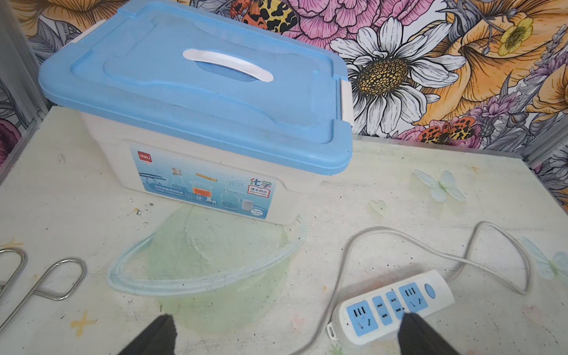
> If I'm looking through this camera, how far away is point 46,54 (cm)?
Roughly 46 cm from the viewpoint.
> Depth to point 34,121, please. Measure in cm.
48 cm, roughly.
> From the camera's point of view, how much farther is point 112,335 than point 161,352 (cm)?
My estimate is 21 cm.
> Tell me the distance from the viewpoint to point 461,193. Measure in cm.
Roughly 57 cm.
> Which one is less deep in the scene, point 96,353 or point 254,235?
Point 96,353 is closer to the camera.
